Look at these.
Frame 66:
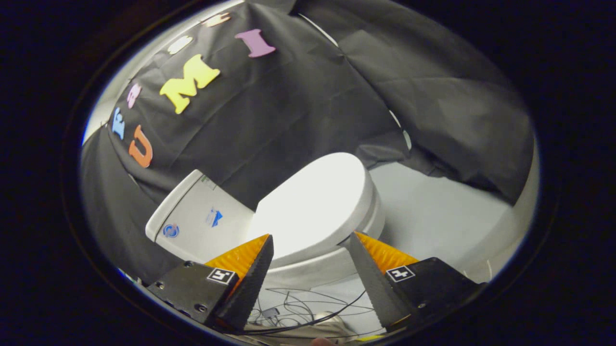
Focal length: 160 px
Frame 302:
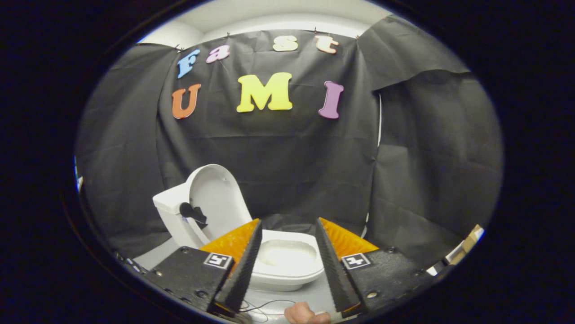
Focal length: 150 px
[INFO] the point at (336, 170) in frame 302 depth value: 106.6 centimetres.
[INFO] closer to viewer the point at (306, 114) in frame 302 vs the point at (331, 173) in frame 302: The point at (306, 114) in frame 302.
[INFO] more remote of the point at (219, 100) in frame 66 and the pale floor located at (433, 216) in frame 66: The point at (219, 100) in frame 66.
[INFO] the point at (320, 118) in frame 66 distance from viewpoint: 93.9 centimetres.
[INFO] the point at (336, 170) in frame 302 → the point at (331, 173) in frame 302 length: 5.2 centimetres.
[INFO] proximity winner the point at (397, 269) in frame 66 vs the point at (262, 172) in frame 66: The point at (397, 269) in frame 66.
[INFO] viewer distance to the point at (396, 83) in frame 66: 46.8 centimetres.
